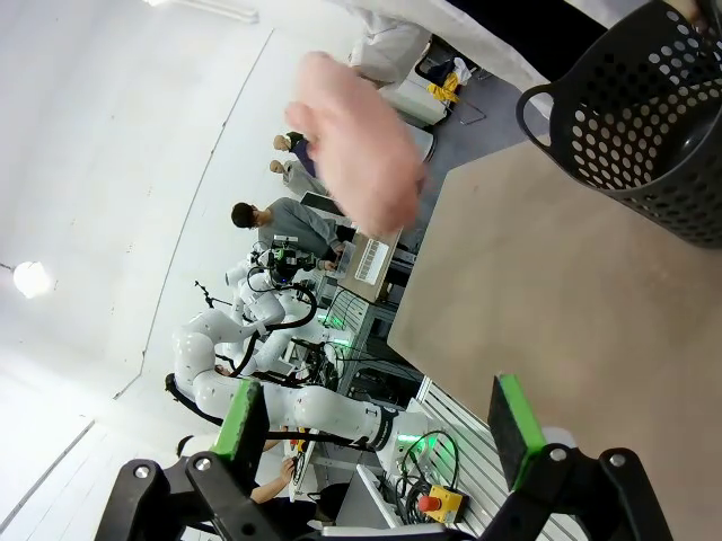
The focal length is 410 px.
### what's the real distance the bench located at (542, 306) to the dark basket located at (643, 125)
About 34 cm apart.

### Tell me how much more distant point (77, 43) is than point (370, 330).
About 81 cm.

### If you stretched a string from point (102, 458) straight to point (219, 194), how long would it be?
275 cm or so.

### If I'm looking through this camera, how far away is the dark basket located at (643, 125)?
About 41 cm from the camera.

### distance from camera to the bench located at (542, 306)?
Roughly 64 cm from the viewpoint.

